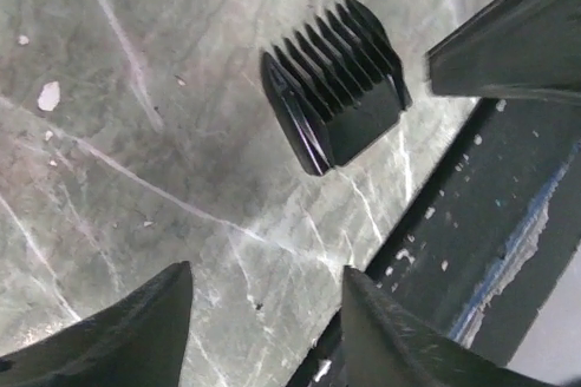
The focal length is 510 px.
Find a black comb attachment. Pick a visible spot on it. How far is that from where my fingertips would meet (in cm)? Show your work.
Where the fingertips would meet: at (265, 276), depth: about 14.9 cm
Black comb attachment: at (331, 71), depth: about 17.5 cm
Ahead = object depth - fingertip depth = 17.5 - 14.9 = 2.6 cm
Right of the fingertips: about 2.1 cm
Down from the fingertips: about -6.7 cm
Distance = sqrt(ahead^2 + right^2 + down^2) = sqrt(2.6^2 + 2.1^2 + (-6.7)^2) = 7.5 cm
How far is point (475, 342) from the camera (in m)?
0.263
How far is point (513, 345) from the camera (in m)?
0.283
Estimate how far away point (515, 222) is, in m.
0.258
